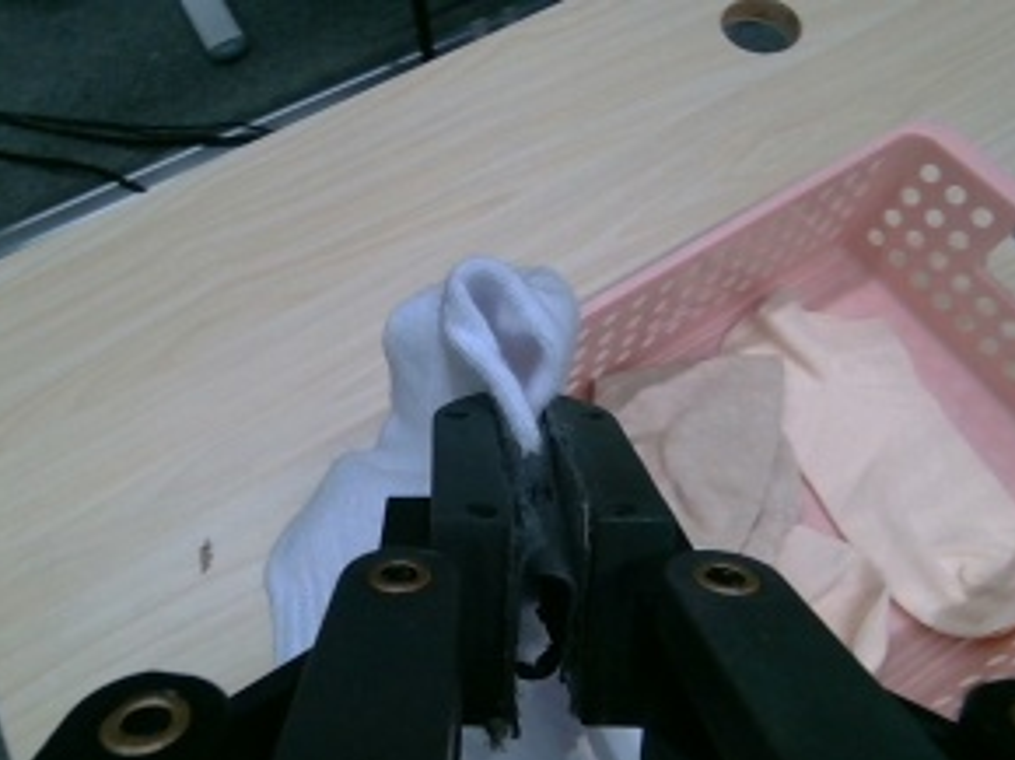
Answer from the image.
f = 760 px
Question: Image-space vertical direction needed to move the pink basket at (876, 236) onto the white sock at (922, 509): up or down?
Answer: down

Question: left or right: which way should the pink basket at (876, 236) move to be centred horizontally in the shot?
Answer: left

